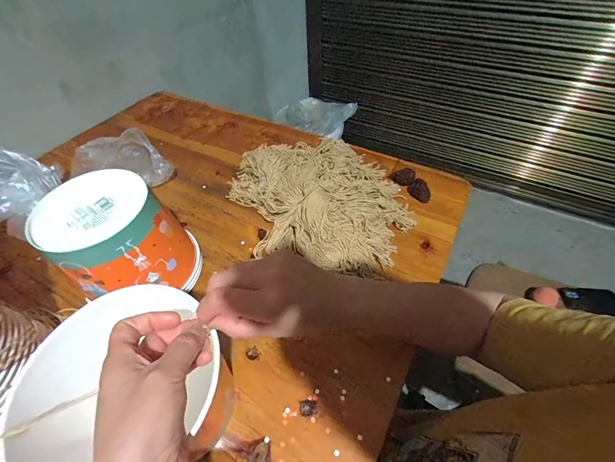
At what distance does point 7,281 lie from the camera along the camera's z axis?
0.451 metres

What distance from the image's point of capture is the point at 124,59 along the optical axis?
0.743 m

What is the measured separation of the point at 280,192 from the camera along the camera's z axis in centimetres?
48.4

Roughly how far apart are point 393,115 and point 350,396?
1311 mm

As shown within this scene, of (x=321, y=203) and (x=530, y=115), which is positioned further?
(x=321, y=203)

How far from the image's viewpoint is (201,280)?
444 mm

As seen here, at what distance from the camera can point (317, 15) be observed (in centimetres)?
121.8

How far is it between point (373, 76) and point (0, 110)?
46.15 inches

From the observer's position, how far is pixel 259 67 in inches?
48.35

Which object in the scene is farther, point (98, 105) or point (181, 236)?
point (98, 105)

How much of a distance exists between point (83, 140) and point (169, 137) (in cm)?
21.9

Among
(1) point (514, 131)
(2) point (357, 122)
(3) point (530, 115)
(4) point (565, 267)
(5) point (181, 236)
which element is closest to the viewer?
(3) point (530, 115)

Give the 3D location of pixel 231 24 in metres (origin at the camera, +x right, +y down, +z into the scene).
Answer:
(-0.288, -0.784, 1.109)

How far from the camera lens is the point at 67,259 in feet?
1.008

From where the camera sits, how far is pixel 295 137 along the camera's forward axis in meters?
0.640

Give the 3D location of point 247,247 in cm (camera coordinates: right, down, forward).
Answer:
(-9.7, 2.7, 47.4)

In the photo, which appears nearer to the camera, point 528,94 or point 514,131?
point 528,94

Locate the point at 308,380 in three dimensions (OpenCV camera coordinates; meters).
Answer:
(0.001, 0.181, 0.354)

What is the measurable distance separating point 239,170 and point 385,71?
0.909 m

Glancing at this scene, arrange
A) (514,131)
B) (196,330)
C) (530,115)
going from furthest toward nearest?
(514,131) → (530,115) → (196,330)

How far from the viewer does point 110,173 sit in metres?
0.379

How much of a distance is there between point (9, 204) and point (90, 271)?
252mm

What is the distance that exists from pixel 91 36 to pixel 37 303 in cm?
61.7
